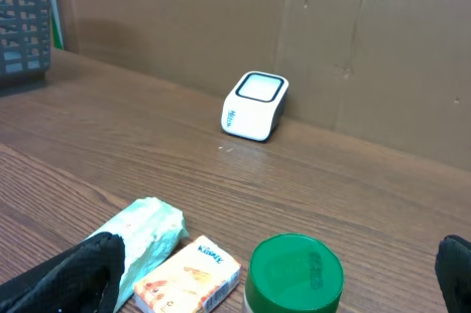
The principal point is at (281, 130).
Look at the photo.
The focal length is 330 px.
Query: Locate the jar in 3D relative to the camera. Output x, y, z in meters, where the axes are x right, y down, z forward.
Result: 0.009, 0.097, 0.213
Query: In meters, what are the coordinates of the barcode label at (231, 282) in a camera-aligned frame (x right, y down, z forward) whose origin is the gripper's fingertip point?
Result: -0.043, 0.098, 0.190
